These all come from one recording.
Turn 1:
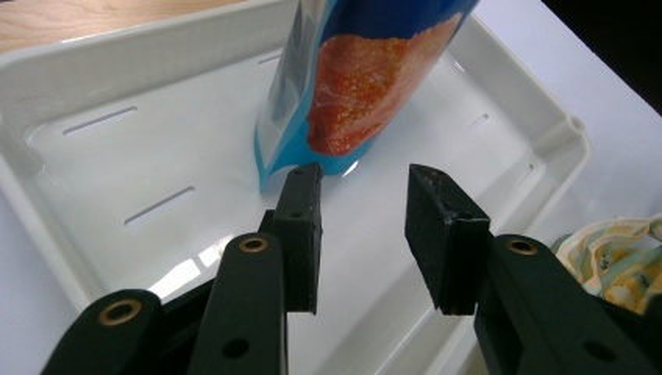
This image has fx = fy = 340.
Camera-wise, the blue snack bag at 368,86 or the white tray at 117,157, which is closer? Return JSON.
{"estimate": "blue snack bag"}
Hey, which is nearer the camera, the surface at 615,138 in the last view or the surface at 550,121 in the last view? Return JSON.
{"estimate": "surface at 550,121 in the last view"}
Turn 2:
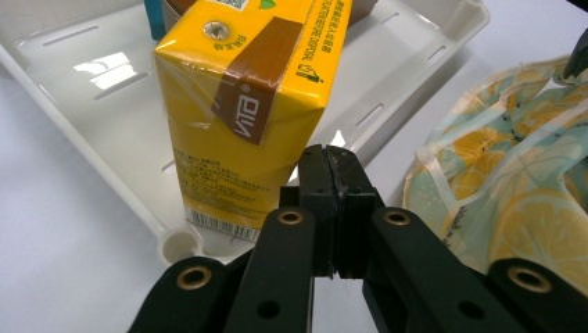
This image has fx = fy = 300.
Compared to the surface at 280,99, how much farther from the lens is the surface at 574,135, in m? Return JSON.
{"estimate_m": 0.049}
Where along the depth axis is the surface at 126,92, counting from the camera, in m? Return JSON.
{"estimate_m": 0.185}
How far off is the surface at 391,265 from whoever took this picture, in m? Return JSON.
{"estimate_m": 0.061}
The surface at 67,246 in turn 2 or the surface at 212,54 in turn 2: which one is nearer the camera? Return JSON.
{"estimate": "surface at 212,54 in turn 2"}
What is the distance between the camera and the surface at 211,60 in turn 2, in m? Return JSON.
{"estimate_m": 0.069}
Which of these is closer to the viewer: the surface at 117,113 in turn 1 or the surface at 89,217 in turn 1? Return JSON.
{"estimate": "surface at 89,217 in turn 1"}
